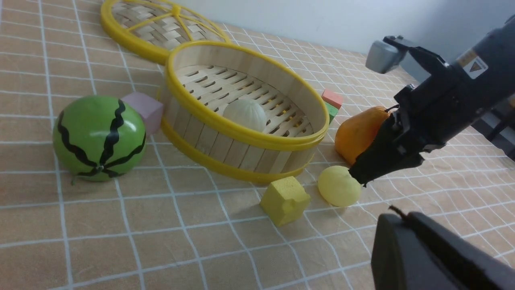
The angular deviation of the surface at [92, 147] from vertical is 30°.
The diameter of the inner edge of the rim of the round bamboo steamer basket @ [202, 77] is 21.5 centimetres.
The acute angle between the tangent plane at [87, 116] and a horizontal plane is 32°.
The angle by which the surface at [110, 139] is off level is 48°.
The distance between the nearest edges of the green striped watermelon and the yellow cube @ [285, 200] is 12.8 centimetres.
